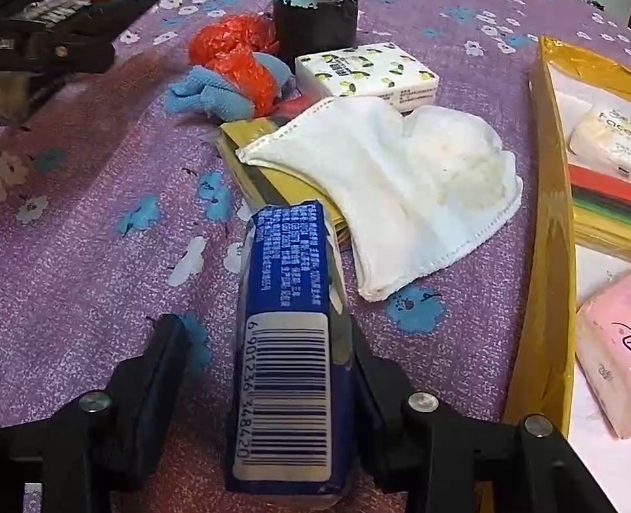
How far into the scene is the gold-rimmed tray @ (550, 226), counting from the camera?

~14.3 centimetres.

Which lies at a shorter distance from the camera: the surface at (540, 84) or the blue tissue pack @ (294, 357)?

The blue tissue pack @ (294, 357).

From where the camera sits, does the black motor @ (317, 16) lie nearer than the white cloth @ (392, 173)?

No.

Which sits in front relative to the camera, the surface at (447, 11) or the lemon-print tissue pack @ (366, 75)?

The lemon-print tissue pack @ (366, 75).

